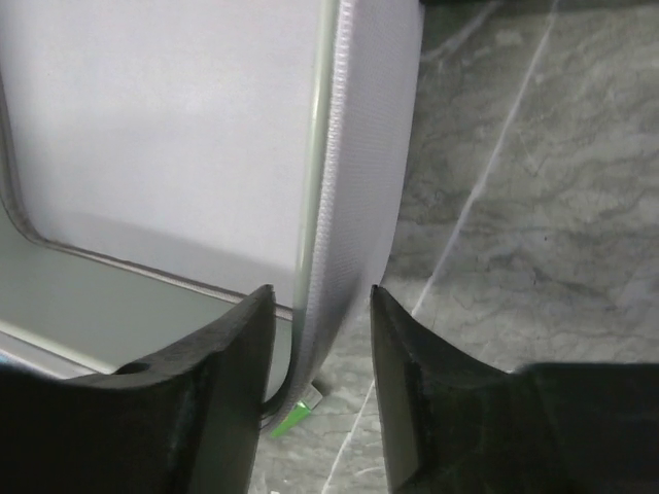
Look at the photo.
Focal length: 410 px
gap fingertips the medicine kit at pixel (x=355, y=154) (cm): 6.0
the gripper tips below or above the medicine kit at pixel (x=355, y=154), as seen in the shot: below
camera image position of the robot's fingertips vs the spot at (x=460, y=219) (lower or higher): lower
